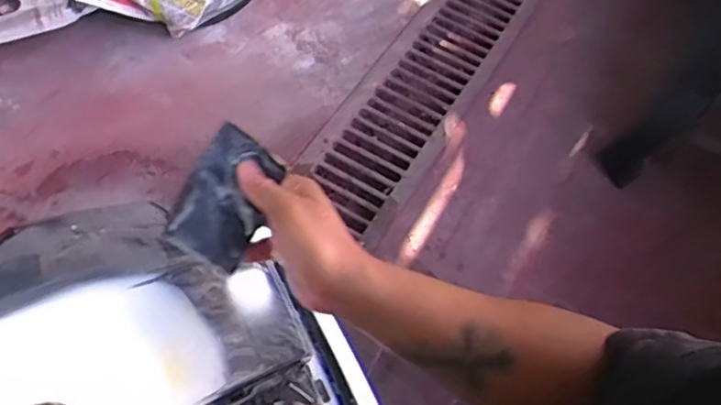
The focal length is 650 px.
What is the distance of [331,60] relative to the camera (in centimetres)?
208.3

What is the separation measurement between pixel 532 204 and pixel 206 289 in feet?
4.70

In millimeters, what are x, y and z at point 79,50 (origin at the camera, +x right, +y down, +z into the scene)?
(-863, -466, 2007)

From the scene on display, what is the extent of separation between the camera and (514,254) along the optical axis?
1796mm

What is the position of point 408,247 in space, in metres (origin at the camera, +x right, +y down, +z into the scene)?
(0.128, 0.121, 1.739)

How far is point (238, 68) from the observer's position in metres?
2.02

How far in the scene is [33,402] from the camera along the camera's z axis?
0.45 metres

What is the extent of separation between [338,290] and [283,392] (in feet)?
0.63

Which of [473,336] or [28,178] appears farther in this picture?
[28,178]

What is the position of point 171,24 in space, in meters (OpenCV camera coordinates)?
(-0.572, -0.541, 1.984)

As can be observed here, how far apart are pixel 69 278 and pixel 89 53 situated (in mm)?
1388

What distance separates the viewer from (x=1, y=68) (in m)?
1.97

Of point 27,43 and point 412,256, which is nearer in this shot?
point 412,256

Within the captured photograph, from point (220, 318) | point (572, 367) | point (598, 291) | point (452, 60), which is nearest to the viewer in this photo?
point (572, 367)

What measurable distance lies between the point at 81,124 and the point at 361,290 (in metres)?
1.62

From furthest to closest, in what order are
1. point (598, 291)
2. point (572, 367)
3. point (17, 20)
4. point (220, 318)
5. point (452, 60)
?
point (452, 60) > point (598, 291) > point (17, 20) > point (220, 318) > point (572, 367)

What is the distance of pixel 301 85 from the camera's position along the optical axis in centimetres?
202.5

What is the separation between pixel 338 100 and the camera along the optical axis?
1.97 m

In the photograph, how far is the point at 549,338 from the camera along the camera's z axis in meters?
0.51

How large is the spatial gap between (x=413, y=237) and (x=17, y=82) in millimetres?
1306

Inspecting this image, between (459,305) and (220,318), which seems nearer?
(459,305)

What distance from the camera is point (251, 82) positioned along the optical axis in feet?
6.56

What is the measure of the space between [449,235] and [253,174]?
130.9 centimetres
